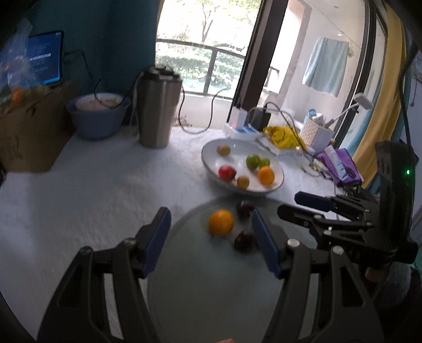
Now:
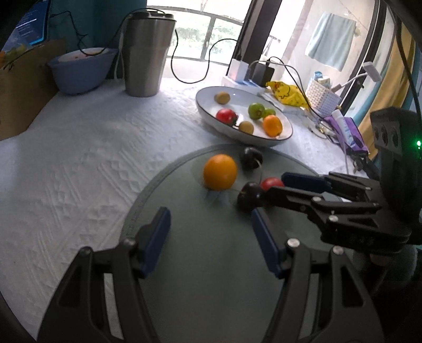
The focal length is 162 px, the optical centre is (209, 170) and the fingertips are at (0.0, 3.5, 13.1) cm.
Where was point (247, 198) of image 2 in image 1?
[242, 240]
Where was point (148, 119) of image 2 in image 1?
[162, 174]
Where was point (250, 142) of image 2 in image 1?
[247, 194]
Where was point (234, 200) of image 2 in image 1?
[232, 242]
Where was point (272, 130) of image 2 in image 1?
[266, 180]
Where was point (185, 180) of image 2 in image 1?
[194, 229]
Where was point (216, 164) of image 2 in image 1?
[218, 217]
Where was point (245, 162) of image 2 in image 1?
[241, 212]
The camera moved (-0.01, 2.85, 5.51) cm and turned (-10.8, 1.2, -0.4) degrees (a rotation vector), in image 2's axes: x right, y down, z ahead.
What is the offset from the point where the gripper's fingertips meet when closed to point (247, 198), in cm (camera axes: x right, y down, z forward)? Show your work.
Same point in image 1: (242, 240)
Lens distortion: too large to triangulate
Depth by eye ≈ 14.0 cm
Right of the camera = (x - centre x) × depth / focal length = (247 - 209) × 14.0 / 162 = 3.3 cm
Down from the camera = (y - centre y) × depth / focal length = (198 - 170) × 14.0 / 162 = 2.4 cm
From the fingertips = (right, down, depth) - fingertips = (3.3, 2.4, 14.0) - (0.0, 3.5, 13.1) = (3.3, -1.1, 0.9) cm
Between the fingers? maybe
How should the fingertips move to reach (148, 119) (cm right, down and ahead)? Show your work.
Same point in image 1: (162, 174)
Lens distortion: too large to triangulate
Depth by eye ≈ 21.5 cm
Right of the camera ≈ -8.8 cm
Down from the camera ≈ -7.3 cm
From the fingertips = (right, down, depth) - fingertips = (-8.8, -7.3, 21.5) - (0.0, 3.5, 13.1) = (-8.8, -10.8, 8.4) cm
Between the fingers? no
